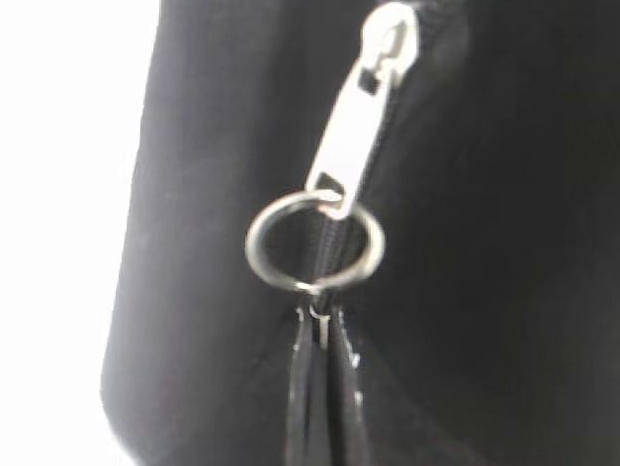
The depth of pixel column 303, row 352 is 3.7 inches.
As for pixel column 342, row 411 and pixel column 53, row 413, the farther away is pixel column 53, row 413.
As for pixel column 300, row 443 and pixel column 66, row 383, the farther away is pixel column 66, row 383.
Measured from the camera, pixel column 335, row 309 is 4.5 inches away.
